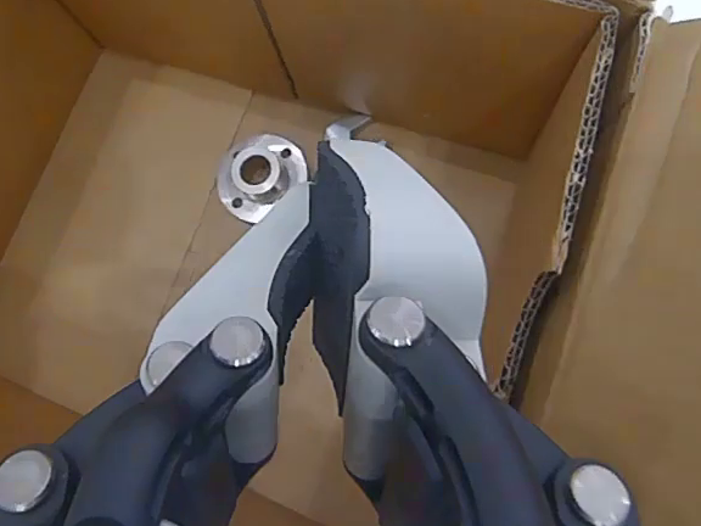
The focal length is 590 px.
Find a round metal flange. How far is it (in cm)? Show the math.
Position in the image: (262, 167)
Endpoints: (222, 203), (295, 142)
Size in the image = sqrt((295 - 222)^2 + (203 - 142)^2) = 95 px
Physical size: about 5.6 cm
Distance = focal length * physical size / size in the image = 590 * 5.6 / 95 = 34.8 cm
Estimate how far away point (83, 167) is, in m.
0.38
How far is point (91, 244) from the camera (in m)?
0.36
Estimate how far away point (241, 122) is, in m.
0.37
